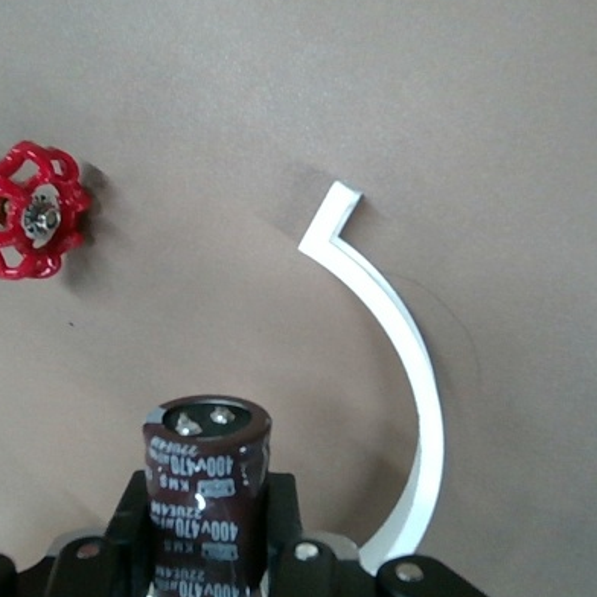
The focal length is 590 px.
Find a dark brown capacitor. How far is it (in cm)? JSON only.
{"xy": [207, 503], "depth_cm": 12.5}
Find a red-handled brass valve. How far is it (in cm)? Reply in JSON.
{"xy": [29, 210], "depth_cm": 20.7}
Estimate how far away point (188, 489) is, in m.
0.12
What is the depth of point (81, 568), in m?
0.11
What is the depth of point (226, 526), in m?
0.13
